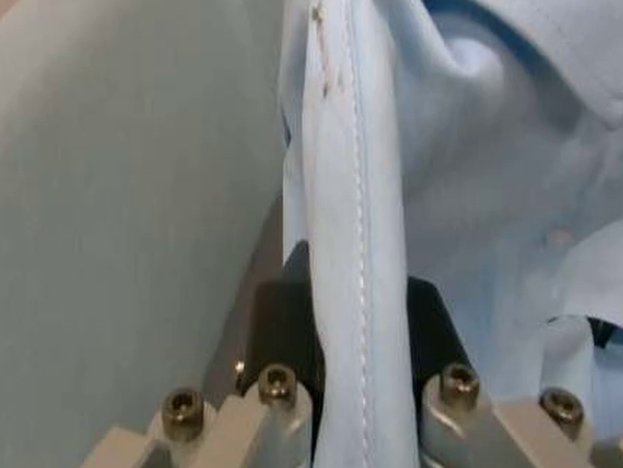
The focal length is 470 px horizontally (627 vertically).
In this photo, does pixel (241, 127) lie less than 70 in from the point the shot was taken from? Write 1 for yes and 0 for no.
1
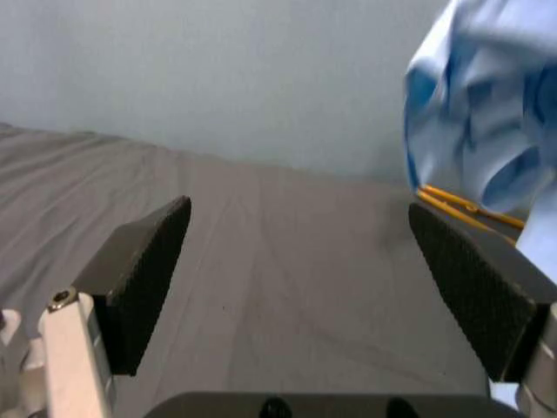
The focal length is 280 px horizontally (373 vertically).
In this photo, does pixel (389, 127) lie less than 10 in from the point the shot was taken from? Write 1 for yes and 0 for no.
0
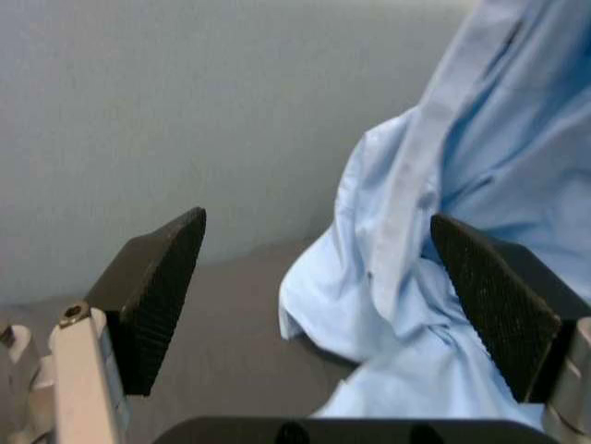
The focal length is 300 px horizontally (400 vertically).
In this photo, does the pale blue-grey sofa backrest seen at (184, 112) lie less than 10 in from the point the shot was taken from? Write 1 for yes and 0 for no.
0
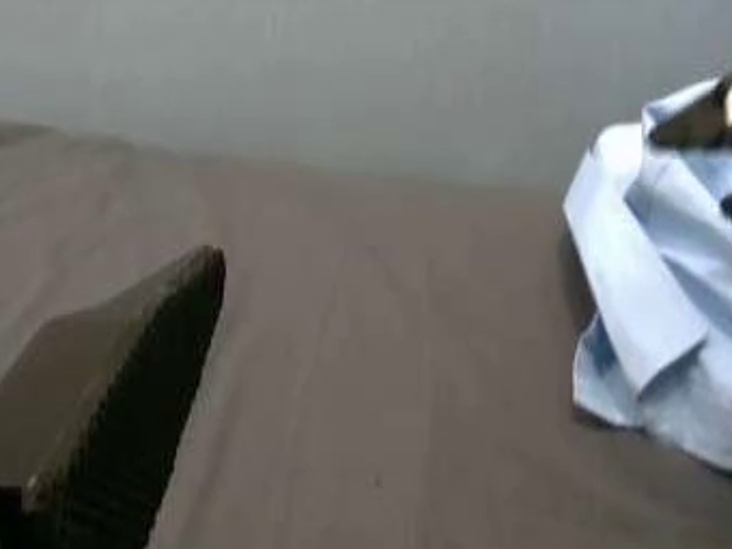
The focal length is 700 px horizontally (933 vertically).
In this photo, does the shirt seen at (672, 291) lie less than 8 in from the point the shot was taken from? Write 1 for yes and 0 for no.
0
